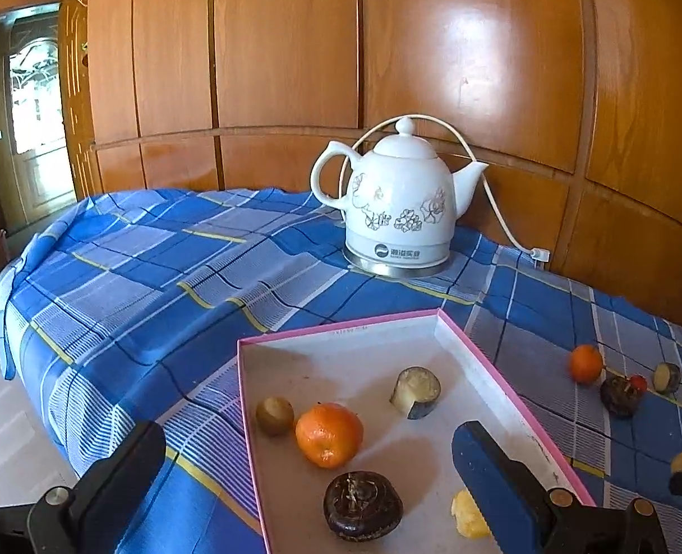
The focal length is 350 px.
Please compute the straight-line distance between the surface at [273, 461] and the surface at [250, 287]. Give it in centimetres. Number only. 20.9
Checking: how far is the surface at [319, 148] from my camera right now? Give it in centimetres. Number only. 66.1
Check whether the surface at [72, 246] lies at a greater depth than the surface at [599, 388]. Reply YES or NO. YES
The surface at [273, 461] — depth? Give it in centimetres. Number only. 19.9
